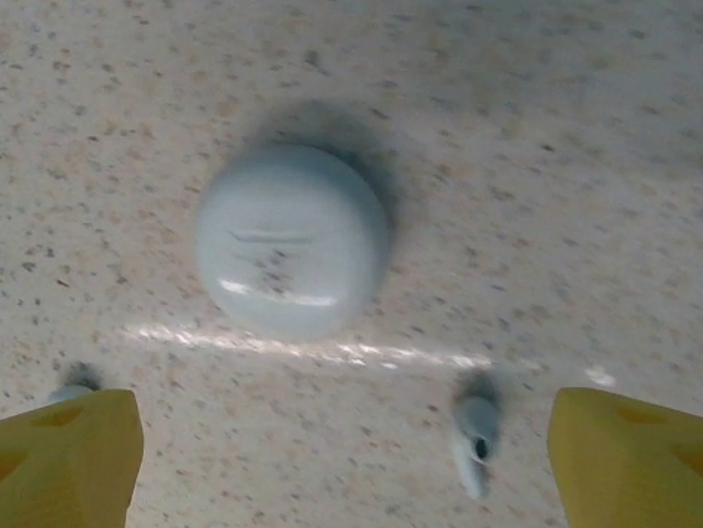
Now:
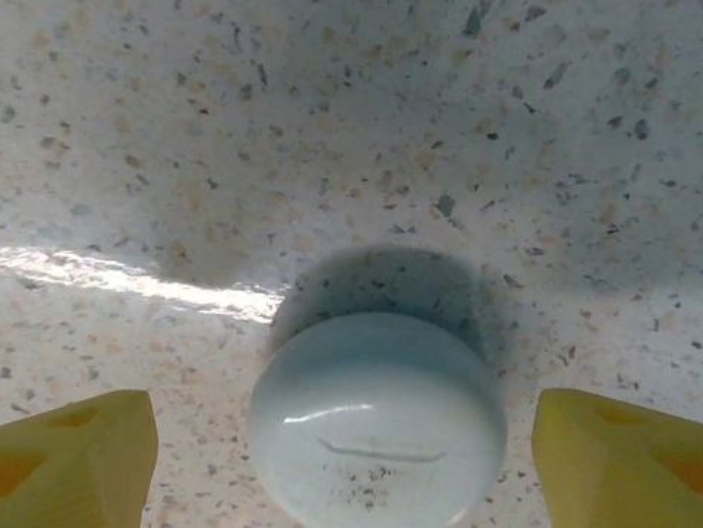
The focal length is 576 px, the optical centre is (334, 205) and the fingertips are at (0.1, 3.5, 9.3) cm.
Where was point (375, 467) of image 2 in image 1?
[273, 251]
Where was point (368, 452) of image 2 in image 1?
[265, 237]
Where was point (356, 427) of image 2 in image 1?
[252, 215]
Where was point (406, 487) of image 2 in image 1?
[301, 269]
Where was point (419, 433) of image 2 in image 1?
[301, 216]
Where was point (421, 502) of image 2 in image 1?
[315, 282]
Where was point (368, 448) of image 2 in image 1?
[263, 233]
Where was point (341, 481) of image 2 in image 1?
[253, 269]
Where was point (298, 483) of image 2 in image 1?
[221, 276]
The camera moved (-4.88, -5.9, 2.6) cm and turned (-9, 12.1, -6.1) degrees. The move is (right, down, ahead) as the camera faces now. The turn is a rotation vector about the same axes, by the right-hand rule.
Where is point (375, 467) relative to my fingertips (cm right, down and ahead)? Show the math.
Same point in image 1: (273, 251)
Lens distortion: small
With the camera's turn undone = (273, 251) rotated by (9, -12.1, 6.1) degrees = (145, 146)
Disparity in y = 146 - 467 = -321 px
Pixels from centre = 146 - 205 = -59 px
Depth = (focal length * move down - pixels from centre * move ahead) / disparity = (576 * (-5.9) - (-59) * 2.6) / (-321) = (-3398.4 - (-153.4)) / (-321) = -3245 / (-321) = 10.1 cm
Right of the camera = (x - centre x) * depth / focal length = (375 - 334) * 10.1 / 576 = 0.7 cm
Down from the camera = (y - centre y) * depth / focal length = (467 - 205) * 10.1 / 576 = 4.6 cm
From the fingertips = (right, down, depth) - fingertips = (0.7, 4.6, 10.1) - (0.1, 3.5, 9.3) = (0.6, 1.1, 0.8) cm
If I closed now, would that point be between the fingertips? maybe
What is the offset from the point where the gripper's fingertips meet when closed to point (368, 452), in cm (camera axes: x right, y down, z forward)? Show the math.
Same point in image 1: (265, 237)
Lens distortion: small
With the camera's turn undone = (265, 237) rotated by (9, -12.1, 6.1) degrees = (138, 131)
Disparity in y = 131 - 452 = -321 px
Pixels from centre = 131 - 205 = -74 px
Depth = (focal length * move down - pixels from centre * move ahead) / disparity = (576 * (-5.9) - (-74) * 2.6) / (-321) = (-3398.4 - (-192.4)) / (-321) = -3206 / (-321) = 10.0 cm
Right of the camera = (x - centre x) * depth / focal length = (368 - 334) * 10.0 / 576 = 0.6 cm
Down from the camera = (y - centre y) * depth / focal length = (452 - 205) * 10.0 / 576 = 4.3 cm
From the fingertips = (right, down, depth) - fingertips = (0.6, 4.3, 10.0) - (0.1, 3.5, 9.3) = (0.5, 0.8, 0.7) cm
If I closed now, would that point be between the fingertips? maybe
